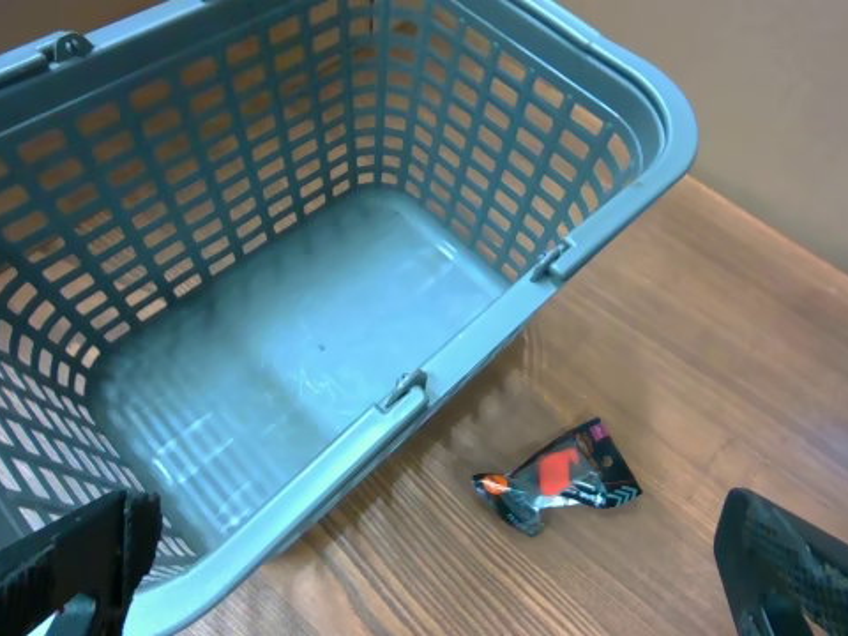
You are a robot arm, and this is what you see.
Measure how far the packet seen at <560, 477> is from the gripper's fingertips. 41 cm
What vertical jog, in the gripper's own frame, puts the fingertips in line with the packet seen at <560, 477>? down by 26 cm
